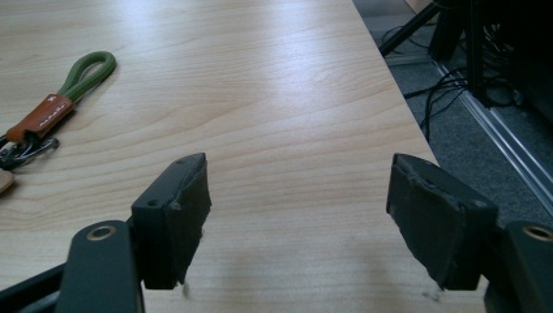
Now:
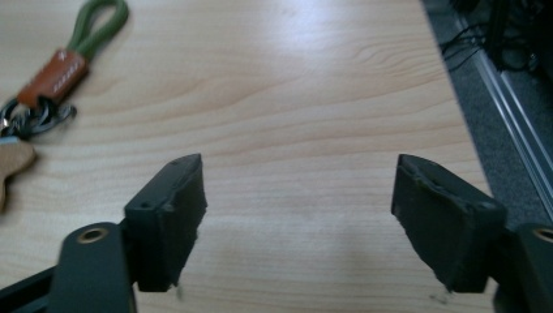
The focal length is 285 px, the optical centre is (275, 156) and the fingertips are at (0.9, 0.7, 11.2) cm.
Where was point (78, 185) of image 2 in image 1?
[50, 205]
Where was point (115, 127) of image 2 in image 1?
[92, 153]
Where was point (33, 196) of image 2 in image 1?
[4, 218]
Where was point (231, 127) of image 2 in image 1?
[197, 144]
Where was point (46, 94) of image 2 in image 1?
[32, 129]
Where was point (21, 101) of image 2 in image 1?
[9, 136]
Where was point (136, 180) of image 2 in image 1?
[105, 196]
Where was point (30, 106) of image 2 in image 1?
[17, 141]
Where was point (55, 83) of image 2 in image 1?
[42, 120]
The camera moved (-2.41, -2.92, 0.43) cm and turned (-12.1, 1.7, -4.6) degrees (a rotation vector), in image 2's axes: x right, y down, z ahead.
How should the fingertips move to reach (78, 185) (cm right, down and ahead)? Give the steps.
Match in image 1: (50, 205)
Lens distortion: small
Without the rotation = (50, 205) rotated by (12.1, -1.7, 4.6) degrees = (37, 126)
Disparity in y = 126 - 185 = -59 px
Pixels from centre = 126 - 156 = -30 px
Depth = (focal length * move down - pixels from centre * move ahead) / disparity = (285 * (-2.92) - (-30) * 0.43) / (-59) = (-832.2 - (-12.9)) / (-59) = -819.3 / (-59) = 13.9 cm
Right of the camera = (x - centre x) * depth / focal length = (78 - 275) * 13.9 / 285 = -9.6 cm
Down from the camera = (y - centre y) * depth / focal length = (185 - 156) * 13.9 / 285 = 1.4 cm
From the fingertips = (right, down, depth) - fingertips = (-9.6, 1.4, 13.9) - (0.9, 0.7, 11.2) = (-10.5, 0.7, 2.7) cm
Would the fingertips close on that exact spot? no
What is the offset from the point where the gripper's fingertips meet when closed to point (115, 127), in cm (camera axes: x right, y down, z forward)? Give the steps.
Match in image 1: (92, 153)
Lens distortion: small
Without the rotation = (92, 153) rotated by (12.1, -1.7, 4.6) degrees = (77, 75)
Disparity in y = 75 - 127 = -52 px
Pixels from centre = 75 - 156 = -81 px
Depth = (focal length * move down - pixels from centre * move ahead) / disparity = (285 * (-2.92) - (-81) * 0.43) / (-52) = (-832.2 - (-34.83)) / (-52) = -797.37 / (-52) = 15.3 cm
Right of the camera = (x - centre x) * depth / focal length = (115 - 275) * 15.3 / 285 = -8.6 cm
Down from the camera = (y - centre y) * depth / focal length = (127 - 156) * 15.3 / 285 = -1.6 cm
From the fingertips = (right, down, depth) - fingertips = (-8.6, -1.6, 15.3) - (0.9, 0.7, 11.2) = (-9.5, -2.3, 4.1) cm
Would the fingertips close on that exact spot? no
